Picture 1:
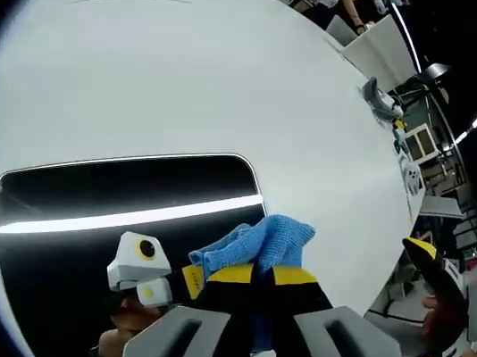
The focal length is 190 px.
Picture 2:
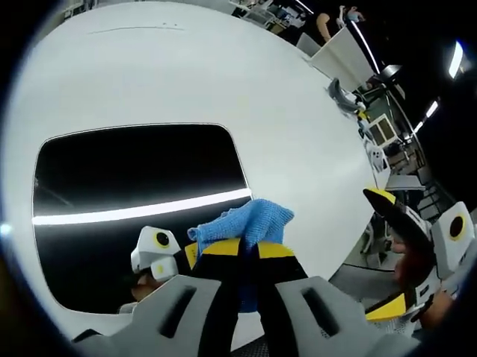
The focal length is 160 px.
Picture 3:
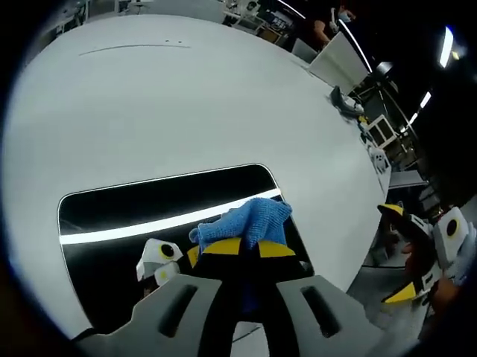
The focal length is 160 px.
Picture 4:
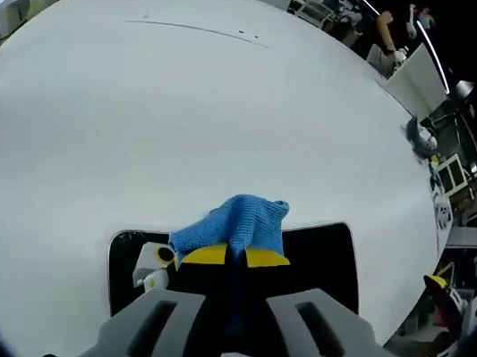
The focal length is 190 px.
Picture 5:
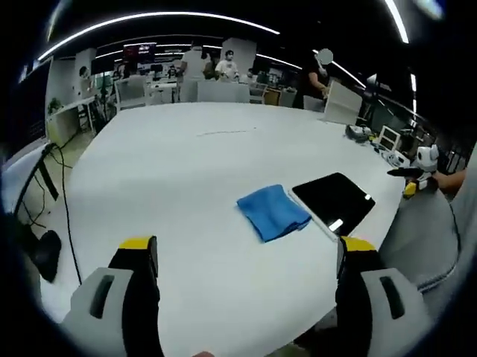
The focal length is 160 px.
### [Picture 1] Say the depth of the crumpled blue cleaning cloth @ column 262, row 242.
That's 117 mm.

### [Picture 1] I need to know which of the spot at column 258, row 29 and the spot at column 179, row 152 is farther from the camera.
The spot at column 258, row 29 sits farther back.

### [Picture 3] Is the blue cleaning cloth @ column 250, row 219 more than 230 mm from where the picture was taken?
no

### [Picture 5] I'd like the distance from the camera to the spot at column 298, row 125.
Approximately 883 mm.

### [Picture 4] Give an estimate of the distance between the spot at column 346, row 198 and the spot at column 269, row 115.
About 141 mm apart.

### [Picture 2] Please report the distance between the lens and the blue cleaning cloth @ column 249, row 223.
The blue cleaning cloth @ column 249, row 223 sits about 116 mm away.

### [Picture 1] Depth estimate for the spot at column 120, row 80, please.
About 133 mm.

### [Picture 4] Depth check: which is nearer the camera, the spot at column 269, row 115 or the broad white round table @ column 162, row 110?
The broad white round table @ column 162, row 110 is the nearer one.

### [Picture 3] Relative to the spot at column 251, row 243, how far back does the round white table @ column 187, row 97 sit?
Roughly 85 mm.

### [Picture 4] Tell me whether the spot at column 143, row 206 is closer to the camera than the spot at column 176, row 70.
yes

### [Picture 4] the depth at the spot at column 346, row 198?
Roughly 211 mm.

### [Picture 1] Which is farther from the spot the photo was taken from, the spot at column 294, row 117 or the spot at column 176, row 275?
The spot at column 294, row 117, by depth.

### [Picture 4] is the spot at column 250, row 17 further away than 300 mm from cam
yes

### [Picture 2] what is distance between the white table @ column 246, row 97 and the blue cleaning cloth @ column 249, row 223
Just about 197 mm.

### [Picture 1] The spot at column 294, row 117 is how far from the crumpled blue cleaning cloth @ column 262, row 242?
Looks like 177 mm.

